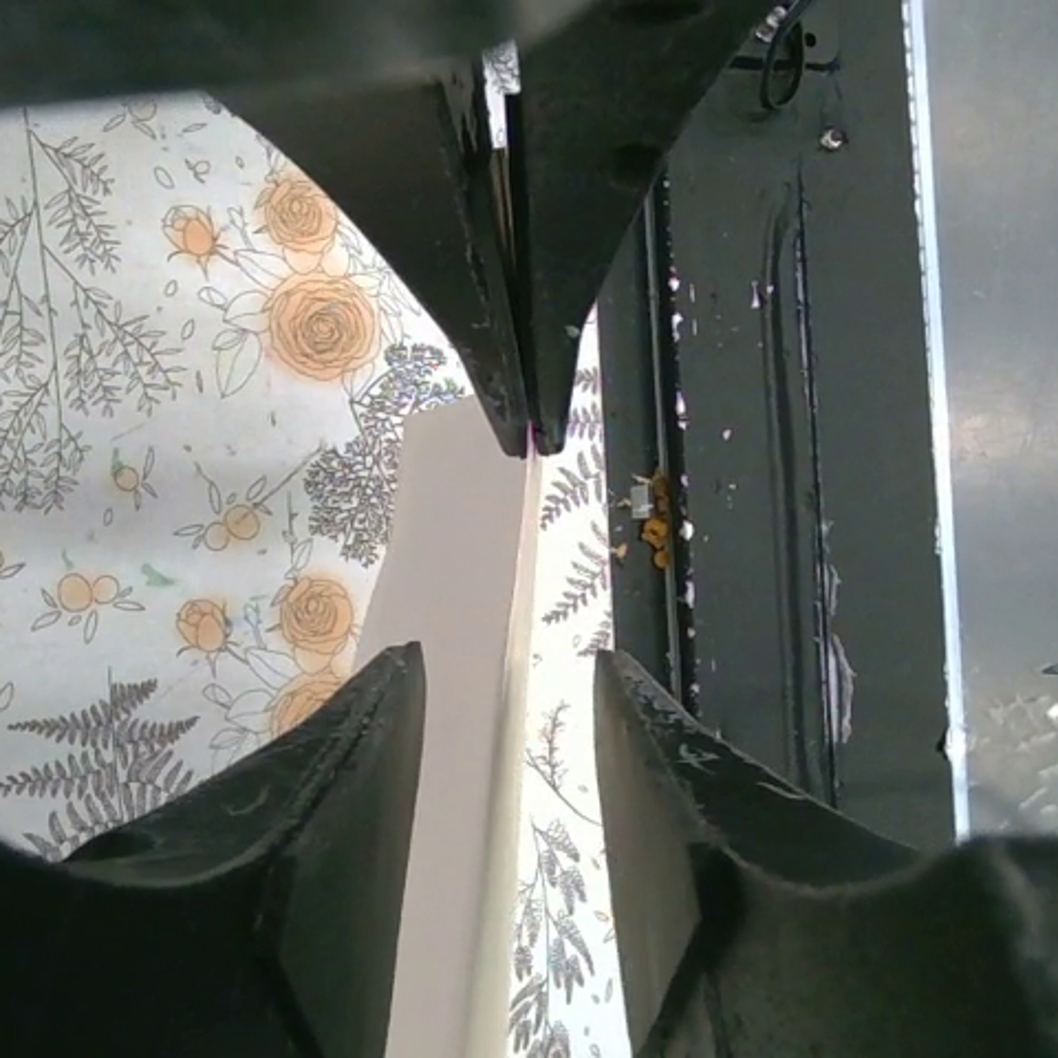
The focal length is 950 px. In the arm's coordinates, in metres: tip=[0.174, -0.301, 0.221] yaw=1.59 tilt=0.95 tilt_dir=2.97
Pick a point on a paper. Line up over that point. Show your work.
Paper: at (459, 622)
Spot straight below the gripper: (363, 621)
Error right in the image ≈ 0.005 m
Error up in the image ≈ 0.004 m
Image right, in the arm's axes = (cos(yaw), sin(yaw)) = (cos(1.59), sin(1.59)) = (-0.019, 1.000)
Image up, in the arm's axes = (-sin(yaw), cos(yaw)) = (-1.000, -0.019)
Move = error right · image right + error up · image up = 0.005 · (-0.019, 1.000) + 0.004 · (-1.000, -0.019) = (-0.004, 0.005) m
New position = tip + move = (0.174, -0.301) + (-0.004, 0.005) = (0.170, -0.296) m
Distance to move = √((-0.004)² + 0.005²) = 0.006 m
Lined up before moving (within 0.02 m)? 0.006 < 0.02, so yes
